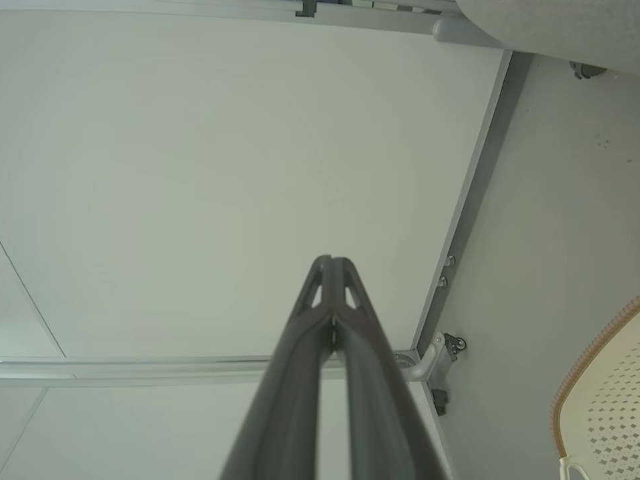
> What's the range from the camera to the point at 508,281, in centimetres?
75.2 cm
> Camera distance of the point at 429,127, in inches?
28.5 in
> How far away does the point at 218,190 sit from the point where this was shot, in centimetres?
77.5 cm
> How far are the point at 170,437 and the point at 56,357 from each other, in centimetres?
51.1 cm
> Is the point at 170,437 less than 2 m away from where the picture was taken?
Yes
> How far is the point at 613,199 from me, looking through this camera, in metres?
0.499 m
